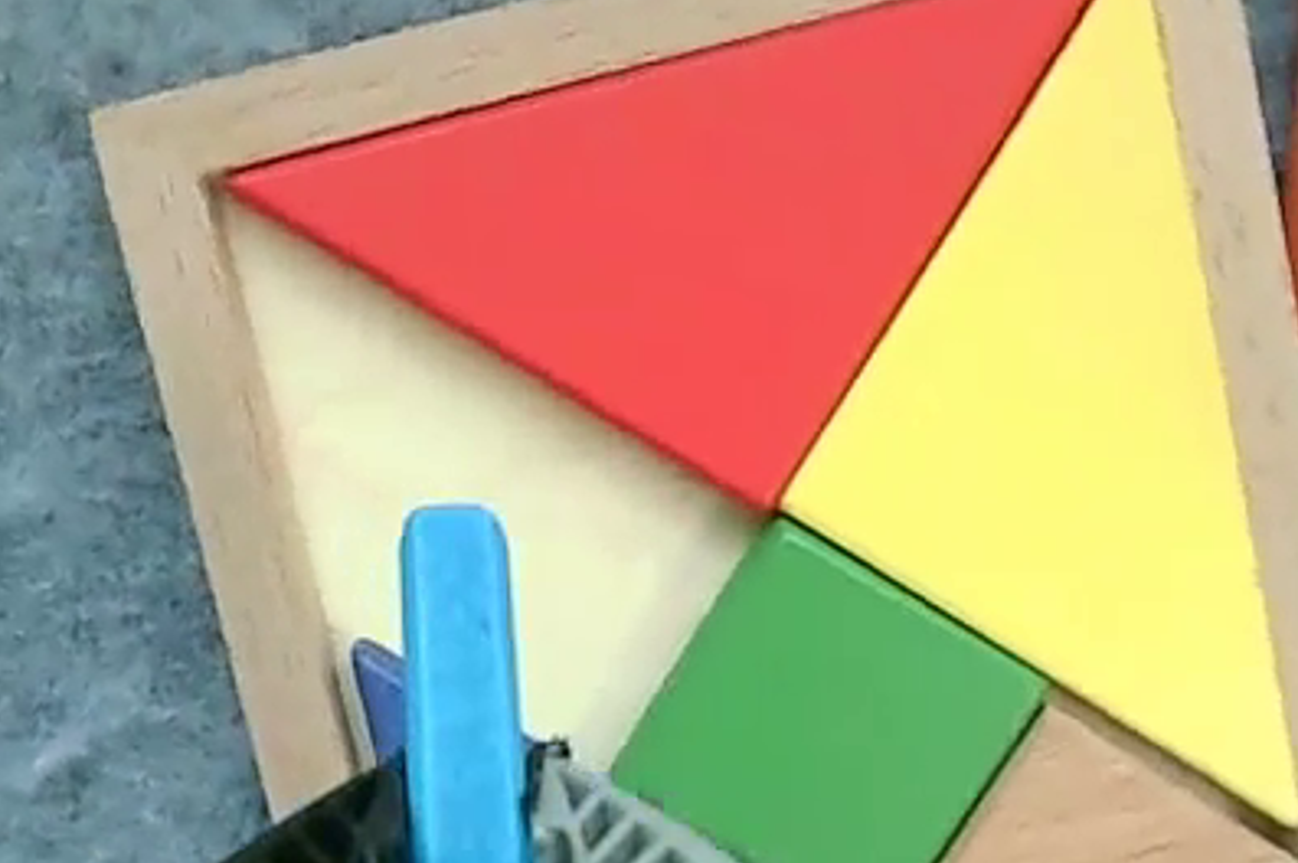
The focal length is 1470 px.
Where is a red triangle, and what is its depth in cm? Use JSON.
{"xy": [720, 210], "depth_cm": 15.7}
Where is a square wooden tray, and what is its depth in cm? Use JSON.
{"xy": [174, 361], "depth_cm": 16.1}
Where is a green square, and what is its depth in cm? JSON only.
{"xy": [832, 730], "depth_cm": 16.2}
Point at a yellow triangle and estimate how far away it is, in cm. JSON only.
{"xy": [1064, 393], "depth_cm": 15.8}
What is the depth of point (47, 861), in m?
0.175
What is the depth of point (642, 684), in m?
0.170
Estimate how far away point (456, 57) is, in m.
0.157
